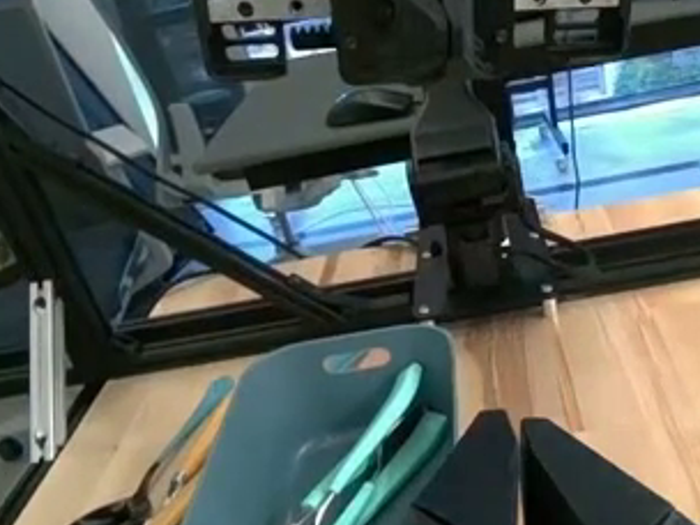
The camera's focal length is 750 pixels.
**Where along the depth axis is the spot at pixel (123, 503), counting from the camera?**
54.5 cm

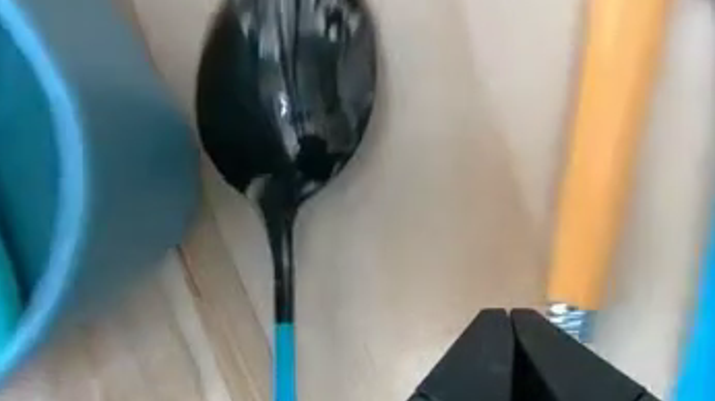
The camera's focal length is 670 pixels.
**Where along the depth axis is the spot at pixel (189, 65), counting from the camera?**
17.3 cm

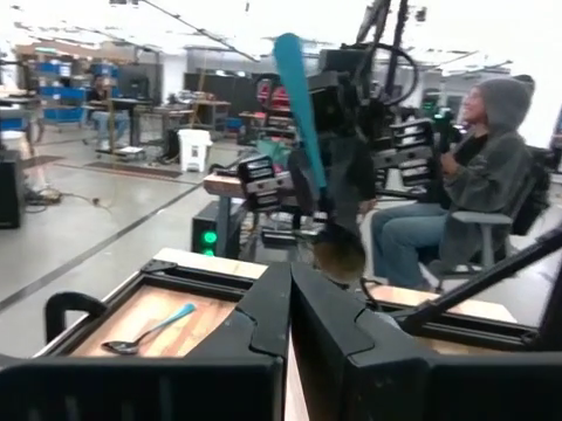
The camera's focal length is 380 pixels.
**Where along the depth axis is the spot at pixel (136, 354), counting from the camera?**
54.0 cm

